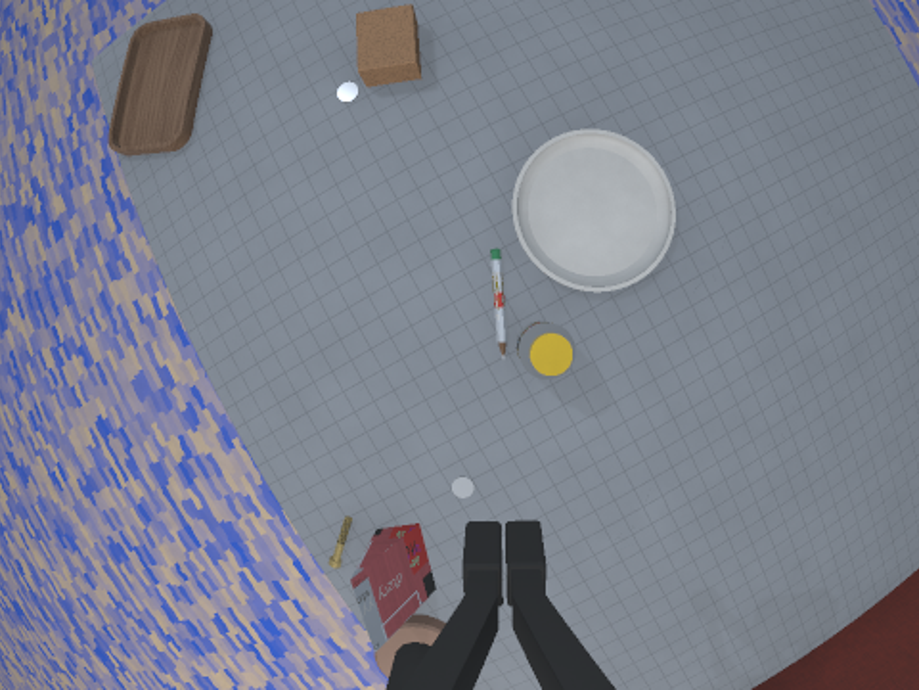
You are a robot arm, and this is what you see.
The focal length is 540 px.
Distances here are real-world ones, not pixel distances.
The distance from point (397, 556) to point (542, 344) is 23 cm.
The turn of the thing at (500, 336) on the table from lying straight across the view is 85 degrees.
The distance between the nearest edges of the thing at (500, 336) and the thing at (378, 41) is 17 cm.
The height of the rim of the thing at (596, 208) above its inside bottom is 1 cm.
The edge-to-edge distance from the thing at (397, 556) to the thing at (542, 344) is 18 cm.
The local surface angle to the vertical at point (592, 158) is 89 degrees.
